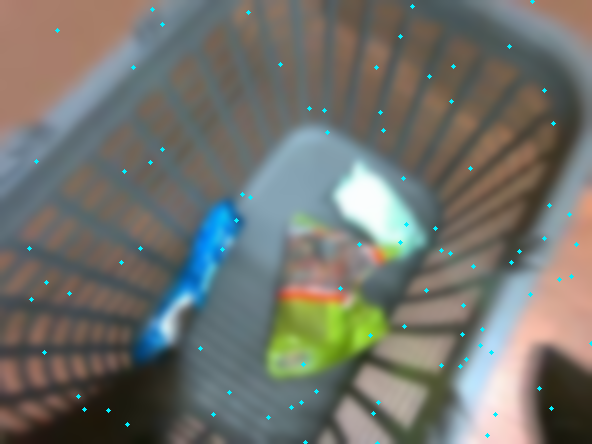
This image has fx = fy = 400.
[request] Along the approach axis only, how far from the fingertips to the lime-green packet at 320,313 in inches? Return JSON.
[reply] {"estimate_in": 10.7}
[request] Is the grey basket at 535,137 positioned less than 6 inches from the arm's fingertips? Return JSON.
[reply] {"estimate": false}
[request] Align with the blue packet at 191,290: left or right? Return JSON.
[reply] {"estimate": "left"}
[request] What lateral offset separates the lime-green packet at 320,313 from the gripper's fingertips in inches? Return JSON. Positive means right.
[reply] {"right_in": -1.3}
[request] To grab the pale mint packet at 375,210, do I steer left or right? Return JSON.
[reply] {"estimate": "right"}
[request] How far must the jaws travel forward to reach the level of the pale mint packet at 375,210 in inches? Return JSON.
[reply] {"estimate_in": 13.8}
